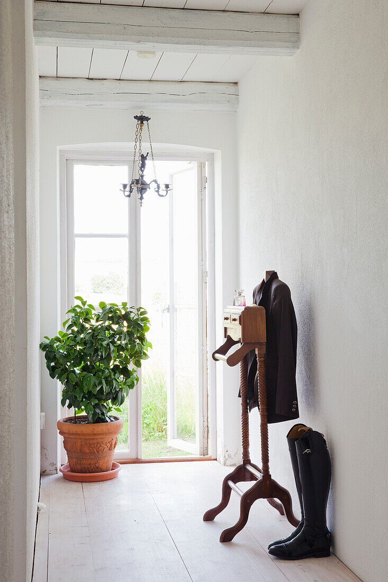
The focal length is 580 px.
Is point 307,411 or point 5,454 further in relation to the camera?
point 307,411

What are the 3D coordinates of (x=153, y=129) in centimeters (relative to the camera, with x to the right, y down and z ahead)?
(-31, -125, 449)

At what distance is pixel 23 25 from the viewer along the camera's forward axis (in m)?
2.27

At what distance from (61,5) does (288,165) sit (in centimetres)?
148

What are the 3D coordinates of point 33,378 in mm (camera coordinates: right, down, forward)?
(-824, 449, 2963)

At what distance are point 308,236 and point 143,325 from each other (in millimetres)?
1662

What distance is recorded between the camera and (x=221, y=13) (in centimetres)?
313

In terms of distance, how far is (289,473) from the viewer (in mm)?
3346

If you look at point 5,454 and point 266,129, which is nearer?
point 5,454

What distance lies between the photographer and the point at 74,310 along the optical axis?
163 inches

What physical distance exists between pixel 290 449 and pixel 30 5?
2.52m

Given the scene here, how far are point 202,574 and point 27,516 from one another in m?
0.84

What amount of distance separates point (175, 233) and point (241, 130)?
3.28ft

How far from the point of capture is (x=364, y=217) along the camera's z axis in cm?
244

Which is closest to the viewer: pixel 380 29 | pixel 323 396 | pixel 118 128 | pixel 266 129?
pixel 380 29

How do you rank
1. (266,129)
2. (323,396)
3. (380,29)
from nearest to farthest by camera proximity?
(380,29) → (323,396) → (266,129)

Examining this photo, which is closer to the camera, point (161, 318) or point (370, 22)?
point (370, 22)

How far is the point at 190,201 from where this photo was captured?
190 inches

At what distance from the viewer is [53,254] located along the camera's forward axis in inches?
169

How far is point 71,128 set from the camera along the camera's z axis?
14.4 ft

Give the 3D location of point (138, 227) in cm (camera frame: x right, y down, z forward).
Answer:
(-45, -52, 475)

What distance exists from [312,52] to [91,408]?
264 cm

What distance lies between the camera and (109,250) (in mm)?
4699
